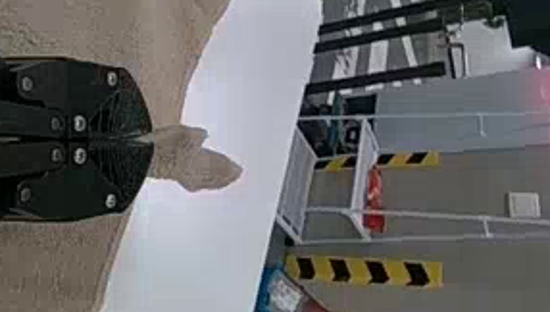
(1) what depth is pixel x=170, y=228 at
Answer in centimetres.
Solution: 35.9 cm
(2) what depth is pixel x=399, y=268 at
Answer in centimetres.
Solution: 197.4 cm
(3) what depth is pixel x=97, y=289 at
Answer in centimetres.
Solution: 28.3 cm
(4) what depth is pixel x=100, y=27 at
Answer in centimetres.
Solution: 31.0 cm
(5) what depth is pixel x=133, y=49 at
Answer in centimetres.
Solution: 33.4 cm
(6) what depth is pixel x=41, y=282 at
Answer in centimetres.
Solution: 25.2 cm
